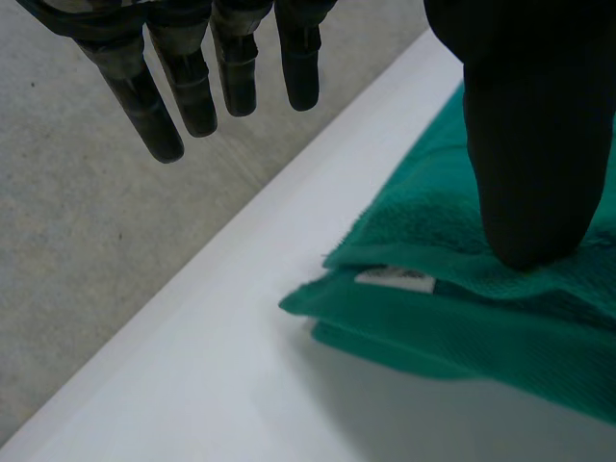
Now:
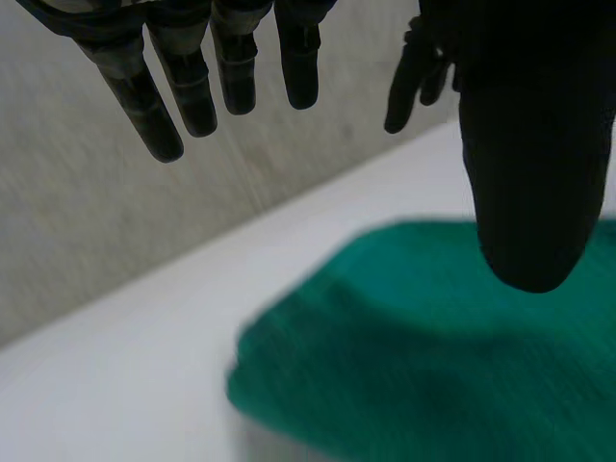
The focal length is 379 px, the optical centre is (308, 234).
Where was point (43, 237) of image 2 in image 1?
[42, 281]
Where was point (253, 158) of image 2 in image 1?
[231, 133]
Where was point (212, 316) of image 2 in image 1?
[242, 300]
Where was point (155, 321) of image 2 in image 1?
[184, 327]
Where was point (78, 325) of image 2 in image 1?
[108, 359]
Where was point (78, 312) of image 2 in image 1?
[105, 346]
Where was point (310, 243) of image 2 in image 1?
[321, 194]
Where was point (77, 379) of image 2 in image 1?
[122, 410]
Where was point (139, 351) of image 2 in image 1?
[177, 361]
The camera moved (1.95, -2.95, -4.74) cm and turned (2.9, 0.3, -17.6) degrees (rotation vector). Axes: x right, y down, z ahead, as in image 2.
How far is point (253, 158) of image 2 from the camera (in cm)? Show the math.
In image 1: (231, 133)
Lens distortion: small
Without the rotation = (231, 133) rotated by (-2.9, -0.3, 17.6) degrees = (261, 134)
Disparity in y = 134 - 158 = -24 px
Pixels from centre = 134 - 234 = -100 px
Depth = (focal length * move down - pixels from centre * move ahead) / disparity = (379 * (-2.95) - (-100) * (-4.74)) / (-24) = (-1118.05 - 474) / (-24) = -1592.05 / (-24) = 66.3 cm
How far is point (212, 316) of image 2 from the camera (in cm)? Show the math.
In image 1: (242, 300)
Lens distortion: small
Without the rotation = (242, 300) rotated by (-2.9, -0.3, 17.6) degrees = (219, 296)
Disparity in y = 296 - 316 = -20 px
Pixels from centre = 296 - 234 = 62 px
Depth = (focal length * move down - pixels from centre * move ahead) / disparity = (379 * (-2.95) - 62 * (-4.74)) / (-20) = (-1118.05 - (-293.88)) / (-20) = -824.17 / (-20) = 41.2 cm
